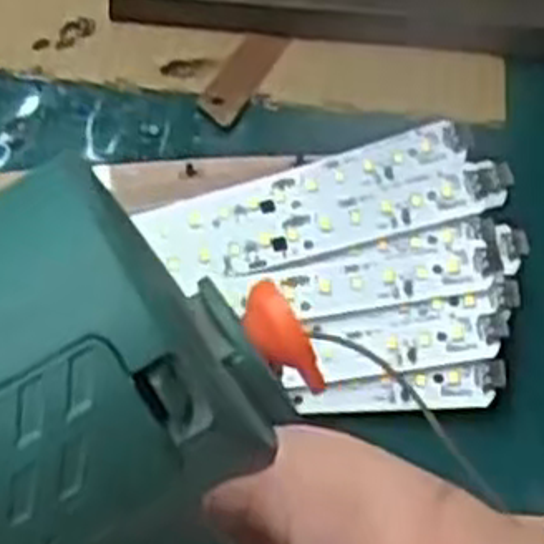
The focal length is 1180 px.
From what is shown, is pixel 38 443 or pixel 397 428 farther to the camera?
pixel 397 428

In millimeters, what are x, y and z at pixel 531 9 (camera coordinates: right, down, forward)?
(102, -104, 487)

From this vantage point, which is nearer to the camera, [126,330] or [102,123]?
[126,330]

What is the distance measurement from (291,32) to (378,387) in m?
0.196

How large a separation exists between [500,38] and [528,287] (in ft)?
0.480

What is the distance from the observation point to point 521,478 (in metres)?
0.342

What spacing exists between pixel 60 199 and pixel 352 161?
274mm

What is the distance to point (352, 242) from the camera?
38.1 cm

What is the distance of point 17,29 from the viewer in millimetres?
492

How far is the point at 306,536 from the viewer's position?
182 mm

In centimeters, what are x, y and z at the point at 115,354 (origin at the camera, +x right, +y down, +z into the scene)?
(-1.6, 0.8, 12.0)

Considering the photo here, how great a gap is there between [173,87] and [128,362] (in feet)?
1.201

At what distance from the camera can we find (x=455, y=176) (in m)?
0.390

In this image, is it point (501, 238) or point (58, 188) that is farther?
point (501, 238)

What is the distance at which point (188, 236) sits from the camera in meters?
0.383

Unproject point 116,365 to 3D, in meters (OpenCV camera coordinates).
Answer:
(-0.016, 0.010, 0.120)

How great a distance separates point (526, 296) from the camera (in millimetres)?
379

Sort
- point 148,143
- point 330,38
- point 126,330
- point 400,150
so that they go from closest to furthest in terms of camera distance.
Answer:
1. point 126,330
2. point 400,150
3. point 148,143
4. point 330,38

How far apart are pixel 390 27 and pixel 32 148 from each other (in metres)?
0.155

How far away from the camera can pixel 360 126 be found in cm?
46.3

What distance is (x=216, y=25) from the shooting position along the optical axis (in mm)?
499

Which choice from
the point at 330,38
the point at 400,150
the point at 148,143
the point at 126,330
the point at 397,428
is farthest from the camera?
the point at 330,38

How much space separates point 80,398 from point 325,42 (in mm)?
399
